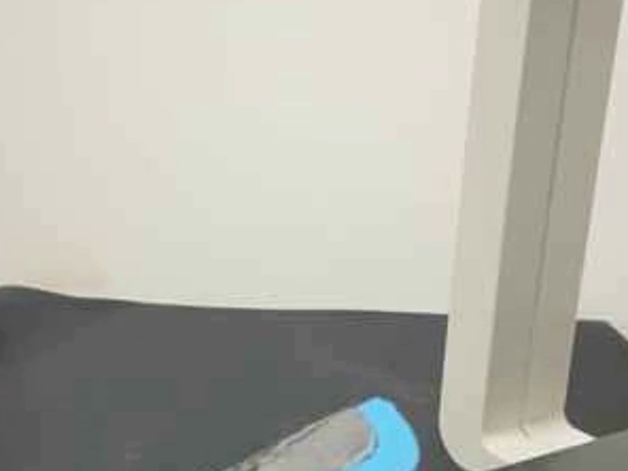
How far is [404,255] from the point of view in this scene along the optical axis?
1.081 meters

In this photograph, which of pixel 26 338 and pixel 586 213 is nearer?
pixel 586 213

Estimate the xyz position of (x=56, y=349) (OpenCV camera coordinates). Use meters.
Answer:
(-0.252, 0.111, 0.889)

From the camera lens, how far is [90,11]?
1030 millimetres

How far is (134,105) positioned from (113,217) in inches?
5.28

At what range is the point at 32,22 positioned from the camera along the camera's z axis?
40.77 inches

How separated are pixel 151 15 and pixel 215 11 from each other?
70 mm

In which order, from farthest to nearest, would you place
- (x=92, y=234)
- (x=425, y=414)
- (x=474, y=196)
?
(x=92, y=234), (x=425, y=414), (x=474, y=196)

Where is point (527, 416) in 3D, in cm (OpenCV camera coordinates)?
(7.4, 6.3, 32.1)

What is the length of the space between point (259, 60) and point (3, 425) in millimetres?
504

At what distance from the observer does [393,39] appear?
102.5 centimetres

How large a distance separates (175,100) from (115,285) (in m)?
0.234

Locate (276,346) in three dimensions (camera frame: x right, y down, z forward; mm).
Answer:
(-38, 113, 930)

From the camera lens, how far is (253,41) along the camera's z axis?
1.029m

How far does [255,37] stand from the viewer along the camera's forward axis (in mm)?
1029

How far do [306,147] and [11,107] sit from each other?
1.113 feet

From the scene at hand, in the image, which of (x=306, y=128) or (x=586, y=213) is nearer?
(x=586, y=213)

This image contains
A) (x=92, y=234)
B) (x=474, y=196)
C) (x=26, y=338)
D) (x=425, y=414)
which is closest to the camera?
(x=474, y=196)

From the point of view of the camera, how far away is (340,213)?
1.071 metres

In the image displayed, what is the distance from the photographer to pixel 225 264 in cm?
109.1

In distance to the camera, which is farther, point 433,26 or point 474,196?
point 433,26

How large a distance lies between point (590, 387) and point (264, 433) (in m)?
0.354

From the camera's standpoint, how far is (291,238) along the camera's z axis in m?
1.080
